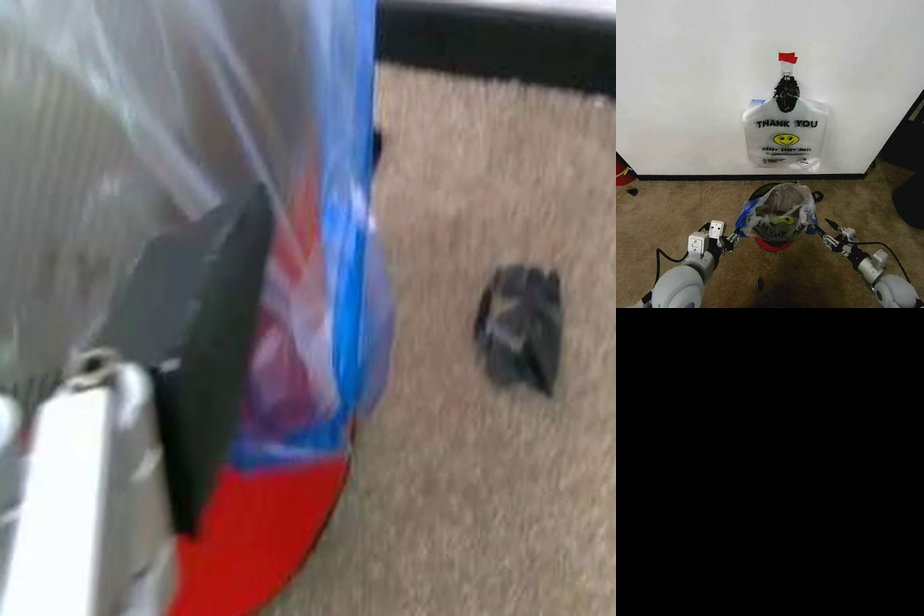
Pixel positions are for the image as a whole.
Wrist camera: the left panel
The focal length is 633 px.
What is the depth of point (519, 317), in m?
0.37
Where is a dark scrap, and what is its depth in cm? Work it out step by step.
Position in the image: (521, 323)
Endpoints: (474, 325), (562, 331)
Size in the image = √((562 - 474)² + (331 - 325)²) = 88 px
Physical size ≈ 5.1 cm
Depth = focal length · physical size / size in the image = 633 · 5.1 / 88 = 36.7 cm
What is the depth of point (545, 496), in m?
0.32
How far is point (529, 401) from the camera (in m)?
0.35
